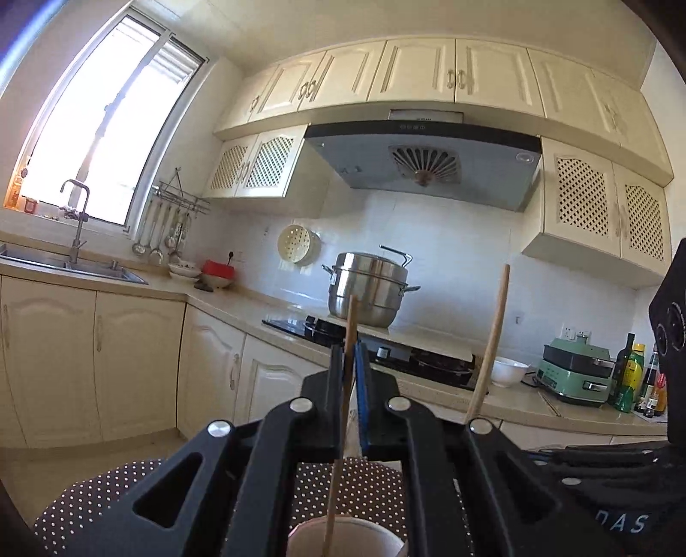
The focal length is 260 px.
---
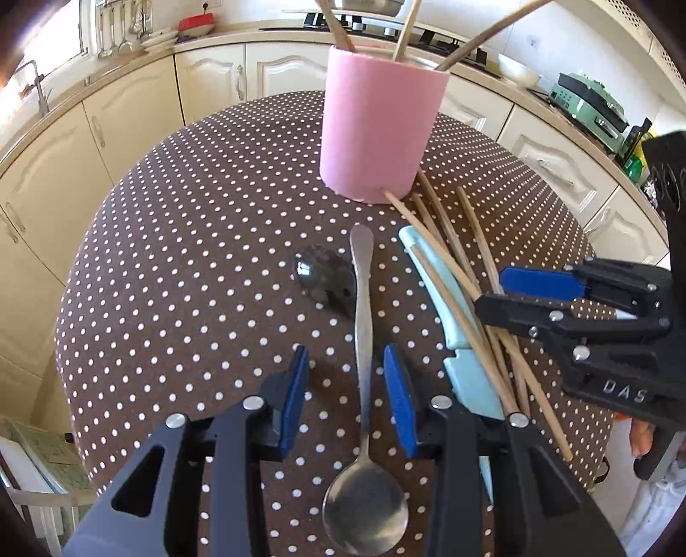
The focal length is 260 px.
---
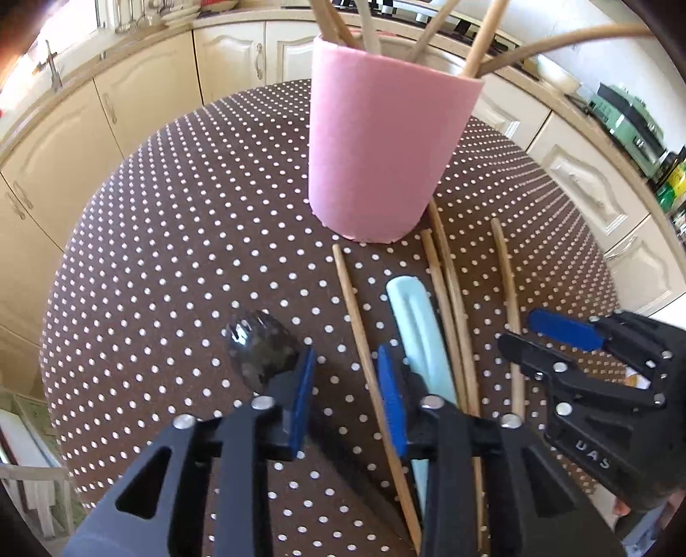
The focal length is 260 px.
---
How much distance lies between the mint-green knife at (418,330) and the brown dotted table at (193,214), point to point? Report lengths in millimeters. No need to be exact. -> About 162 mm
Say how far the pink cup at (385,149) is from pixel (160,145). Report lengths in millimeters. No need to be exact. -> About 239 mm
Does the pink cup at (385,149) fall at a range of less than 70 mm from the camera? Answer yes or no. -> No
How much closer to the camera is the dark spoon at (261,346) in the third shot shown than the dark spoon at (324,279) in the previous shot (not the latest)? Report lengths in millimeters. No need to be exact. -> 28 mm
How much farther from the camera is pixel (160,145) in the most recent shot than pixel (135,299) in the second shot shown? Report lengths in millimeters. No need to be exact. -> 61 mm
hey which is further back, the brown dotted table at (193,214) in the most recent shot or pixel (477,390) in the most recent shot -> The brown dotted table at (193,214) in the most recent shot
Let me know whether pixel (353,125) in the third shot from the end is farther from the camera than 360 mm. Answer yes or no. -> Yes
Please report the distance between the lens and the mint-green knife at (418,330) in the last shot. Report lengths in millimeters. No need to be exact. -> About 130 mm
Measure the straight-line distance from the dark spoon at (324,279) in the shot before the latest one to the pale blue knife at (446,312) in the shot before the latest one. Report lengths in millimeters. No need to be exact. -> About 72 mm
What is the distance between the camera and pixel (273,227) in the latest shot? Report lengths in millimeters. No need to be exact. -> About 157 mm
